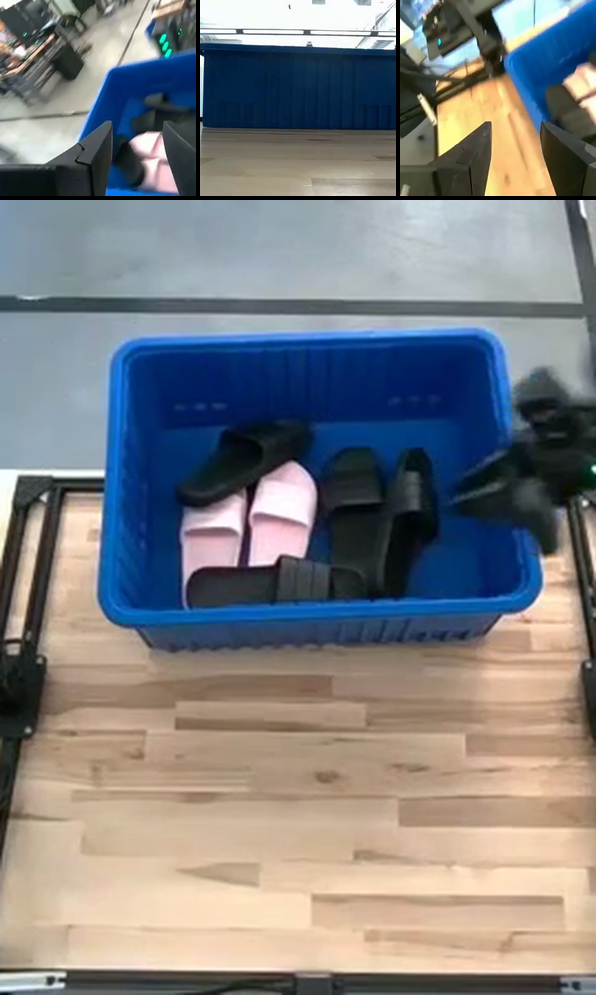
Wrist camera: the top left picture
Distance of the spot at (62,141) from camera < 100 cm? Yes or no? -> No.
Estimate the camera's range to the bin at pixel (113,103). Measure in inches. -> 31.7
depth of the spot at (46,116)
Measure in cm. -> 344.6
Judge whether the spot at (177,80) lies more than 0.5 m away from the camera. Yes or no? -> Yes.
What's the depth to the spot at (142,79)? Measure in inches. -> 32.2
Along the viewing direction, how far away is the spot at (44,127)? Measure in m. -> 3.173
